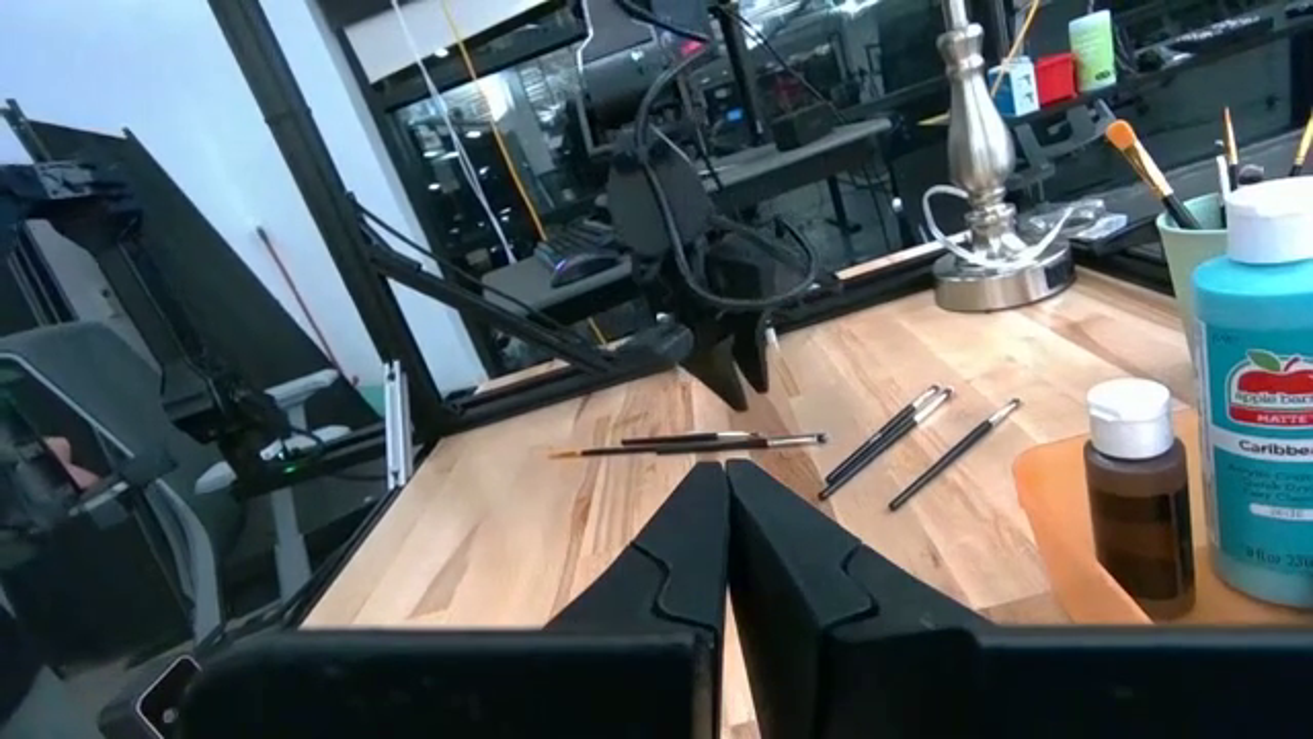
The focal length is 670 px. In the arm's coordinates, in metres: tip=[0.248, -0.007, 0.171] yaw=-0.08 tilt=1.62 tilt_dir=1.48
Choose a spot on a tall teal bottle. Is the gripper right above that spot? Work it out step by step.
Tall teal bottle: at (1252, 284)
Where the gripper would land: below the image
Gap right in the image ≈ 0.179 m
Gap up in the image ≈ 0.124 m
Image right, in the arm's axes = (cos(yaw), sin(yaw)) = (cos(-0.08), sin(-0.08)) = (0.997, -0.080)
Image up, in the arm's axes = (-sin(yaw), cos(yaw)) = (0.080, 0.997)
Move = gap right * image right + gap up * image up = 0.179 * (0.997, -0.080) + 0.124 * (0.080, 0.997) = (0.188, 0.109) m
Target = tip + move = (0.248, -0.007) + (0.188, 0.109) = (0.436, 0.102) m
Length of the move = sqrt(0.188^2 + 0.109^2) = 0.217 m
Lined up (within 0.02 m)? 0.217 >= 0.02, so no
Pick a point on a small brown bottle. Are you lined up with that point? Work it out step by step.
Small brown bottle: at (1137, 473)
Where the gripper would land: below the image
Gap right in the image ≈ 0.136 m
Gap up in the image ≈ 0.127 m
Image right, in the arm's axes = (cos(yaw), sin(yaw)) = (cos(-0.08), sin(-0.08)) = (0.997, -0.080)
Image up, in the arm's axes = (-sin(yaw), cos(yaw)) = (0.080, 0.997)
Move = gap right * image right + gap up * image up = 0.136 * (0.997, -0.080) + 0.127 * (0.080, 0.997) = (0.146, 0.116) m
Target = tip + move = (0.248, -0.007) + (0.146, 0.116) = (0.394, 0.109) m
Length of the move = sqrt(0.146^2 + 0.116^2) = 0.186 m
Lined up (within 0.02 m)? 0.186 >= 0.02, so no
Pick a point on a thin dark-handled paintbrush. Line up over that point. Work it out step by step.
Thin dark-handled paintbrush: at (1164, 191)
Where the gripper would land: below the image
Gap right in the image ≈ 0.283 m
Gap up in the image ≈ 0.318 m
Image right, in the arm's axes = (cos(yaw), sin(yaw)) = (cos(-0.08), sin(-0.08)) = (0.997, -0.080)
Image up, in the arm's axes = (-sin(yaw), cos(yaw)) = (0.080, 0.997)
Move = gap right * image right + gap up * image up = 0.283 * (0.997, -0.080) + 0.318 * (0.080, 0.997) = (0.308, 0.294) m
Target = tip + move = (0.248, -0.007) + (0.308, 0.294) = (0.556, 0.287) m
Length of the move = sqrt(0.308^2 + 0.294^2) = 0.426 m
Lined up before moving (within 0.02 m)? 0.426 >= 0.02, so no
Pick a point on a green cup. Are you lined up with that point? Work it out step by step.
Green cup: at (1192, 247)
Where the gripper would land: below the image
Gap right in the image ≈ 0.264 m
Gap up in the image ≈ 0.272 m
Image right, in the arm's axes = (cos(yaw), sin(yaw)) = (cos(-0.08), sin(-0.08)) = (0.997, -0.080)
Image up, in the arm's axes = (-sin(yaw), cos(yaw)) = (0.080, 0.997)
Move = gap right * image right + gap up * image up = 0.264 * (0.997, -0.080) + 0.272 * (0.080, 0.997) = (0.285, 0.250) m
Target = tip + move = (0.248, -0.007) + (0.285, 0.250) = (0.533, 0.243) m
Length of the move = sqrt(0.285^2 + 0.250^2) = 0.379 m
Lined up (within 0.02 m)? 0.379 >= 0.02, so no
